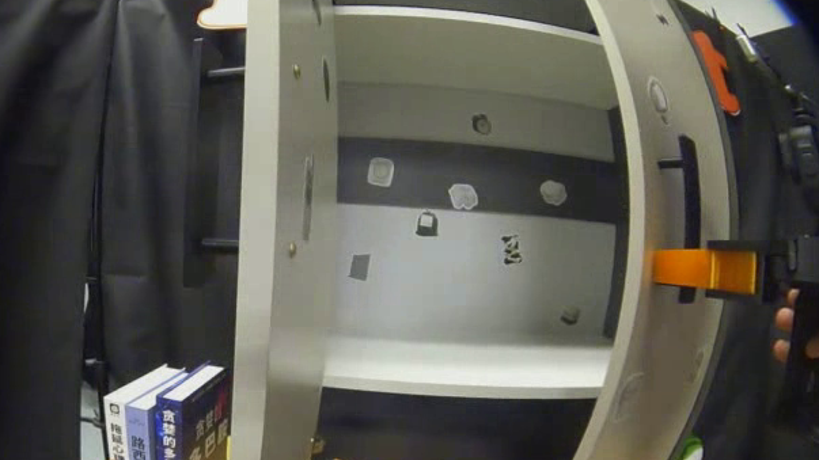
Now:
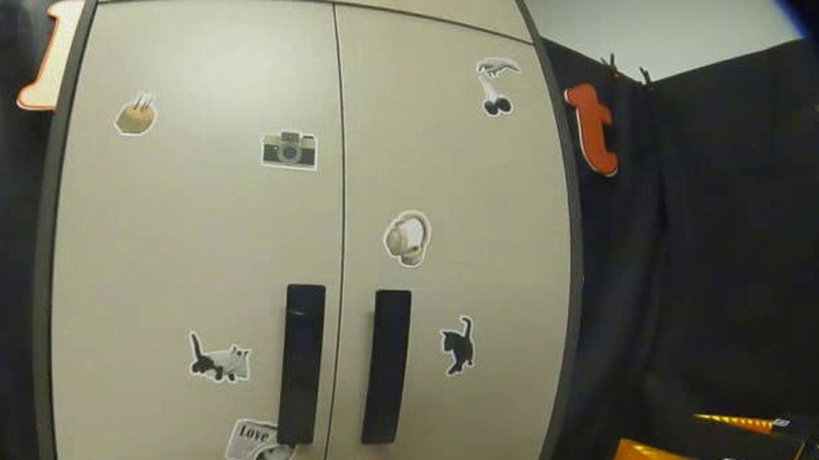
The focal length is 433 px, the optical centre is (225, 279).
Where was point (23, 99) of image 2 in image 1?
[204, 21]
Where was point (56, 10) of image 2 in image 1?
out of view
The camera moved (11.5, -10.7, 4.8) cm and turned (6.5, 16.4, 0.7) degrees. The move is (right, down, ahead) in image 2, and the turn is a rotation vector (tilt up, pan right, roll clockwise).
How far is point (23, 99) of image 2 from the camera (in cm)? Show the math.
Match in image 1: (204, 21)
Lens distortion: too large to triangulate
Depth ≈ 66.3 cm
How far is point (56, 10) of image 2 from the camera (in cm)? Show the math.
Match in image 1: out of view, so can't triangulate
Depth ≈ 66.9 cm
